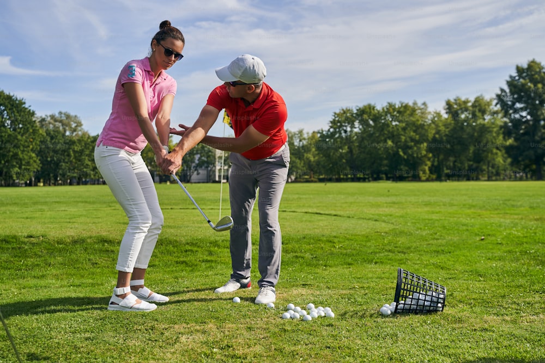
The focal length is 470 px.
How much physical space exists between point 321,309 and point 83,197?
2530cm

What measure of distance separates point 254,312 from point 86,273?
3.66m

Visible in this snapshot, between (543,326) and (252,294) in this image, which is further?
(252,294)

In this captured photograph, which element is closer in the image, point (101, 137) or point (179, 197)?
point (101, 137)

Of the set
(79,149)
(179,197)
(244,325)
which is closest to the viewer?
(244,325)

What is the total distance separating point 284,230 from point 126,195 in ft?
21.8

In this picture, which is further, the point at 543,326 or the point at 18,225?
the point at 18,225

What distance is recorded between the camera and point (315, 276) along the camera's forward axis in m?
6.65

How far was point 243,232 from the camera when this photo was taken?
5.53 meters

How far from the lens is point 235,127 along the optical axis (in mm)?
5250

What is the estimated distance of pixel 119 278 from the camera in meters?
4.54

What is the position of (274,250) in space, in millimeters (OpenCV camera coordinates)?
(27, 775, 5250)

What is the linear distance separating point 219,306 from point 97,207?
1569 cm

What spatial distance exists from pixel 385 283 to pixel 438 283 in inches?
28.2

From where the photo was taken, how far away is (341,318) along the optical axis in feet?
14.2

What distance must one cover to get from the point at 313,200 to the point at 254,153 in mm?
18462

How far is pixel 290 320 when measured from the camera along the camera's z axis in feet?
13.9

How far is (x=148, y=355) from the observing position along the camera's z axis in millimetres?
3352

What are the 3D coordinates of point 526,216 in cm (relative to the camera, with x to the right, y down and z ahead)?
(814, 112, 1504)

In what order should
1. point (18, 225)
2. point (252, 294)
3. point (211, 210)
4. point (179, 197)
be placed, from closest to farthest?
point (252, 294), point (18, 225), point (211, 210), point (179, 197)

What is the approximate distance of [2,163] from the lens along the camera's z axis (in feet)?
204

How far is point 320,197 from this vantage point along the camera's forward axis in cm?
2672

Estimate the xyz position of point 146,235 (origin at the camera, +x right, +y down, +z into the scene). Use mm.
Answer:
(-1308, 559, 4859)
